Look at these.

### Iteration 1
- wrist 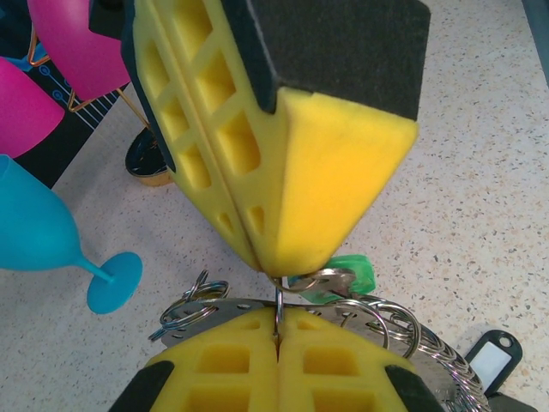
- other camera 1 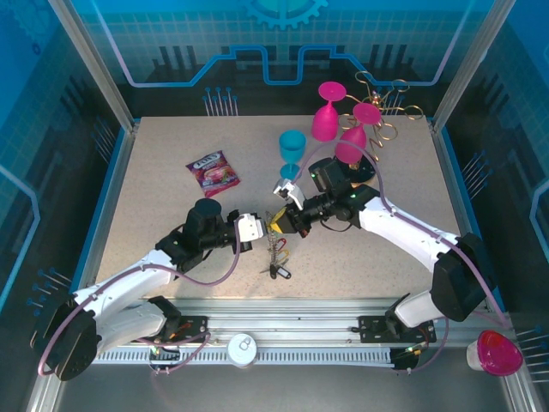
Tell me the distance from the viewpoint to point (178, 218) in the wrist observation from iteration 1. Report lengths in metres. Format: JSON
{"result_m": 0.399}

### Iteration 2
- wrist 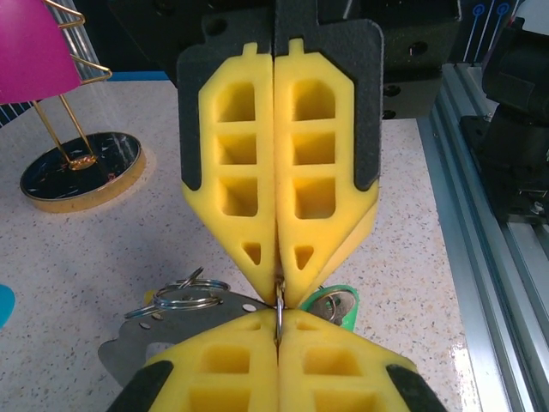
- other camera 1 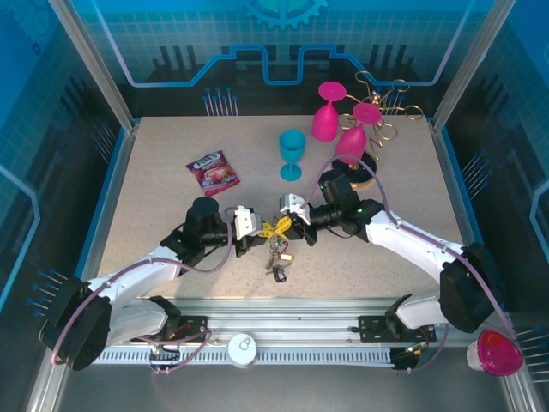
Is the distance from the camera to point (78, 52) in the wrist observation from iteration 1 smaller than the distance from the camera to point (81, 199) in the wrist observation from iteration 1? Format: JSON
{"result": true}
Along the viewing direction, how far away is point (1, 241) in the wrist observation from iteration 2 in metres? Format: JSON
{"result_m": 0.375}
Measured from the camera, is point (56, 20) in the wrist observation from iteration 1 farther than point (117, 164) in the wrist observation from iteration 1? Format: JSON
{"result": false}
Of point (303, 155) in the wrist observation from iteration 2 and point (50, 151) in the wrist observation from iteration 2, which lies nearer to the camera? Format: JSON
{"result": "point (303, 155) in the wrist observation from iteration 2"}
